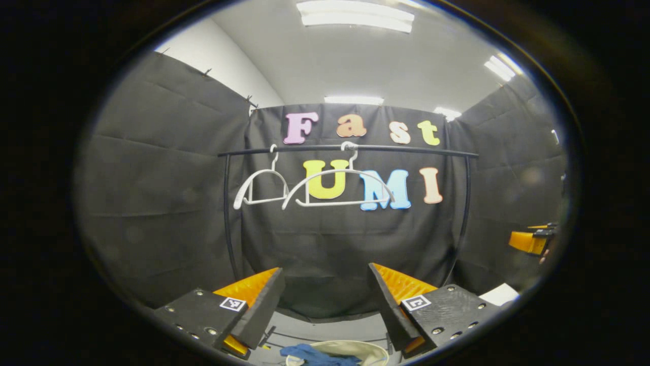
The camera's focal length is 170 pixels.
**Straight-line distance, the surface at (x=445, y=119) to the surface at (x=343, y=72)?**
Straight-line distance, the surface at (x=445, y=119) to the surface at (x=343, y=72): 1.962 metres.

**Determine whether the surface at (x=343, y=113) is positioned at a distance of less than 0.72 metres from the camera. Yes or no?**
No.

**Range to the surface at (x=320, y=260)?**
The camera is separated from the surface at (x=320, y=260) by 1.065 metres.

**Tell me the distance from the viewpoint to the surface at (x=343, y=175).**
Relative to the camera, the surface at (x=343, y=175) sits at a depth of 1.184 metres.

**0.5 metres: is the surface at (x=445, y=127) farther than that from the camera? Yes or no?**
Yes.

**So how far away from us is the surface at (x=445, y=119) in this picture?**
The distance between the lens and the surface at (x=445, y=119) is 1.090 metres.

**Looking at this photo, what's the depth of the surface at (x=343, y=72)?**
In this image, the depth of the surface at (x=343, y=72) is roughly 2.096 metres.

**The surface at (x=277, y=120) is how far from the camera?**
The surface at (x=277, y=120) lies at roughly 1.333 metres from the camera.

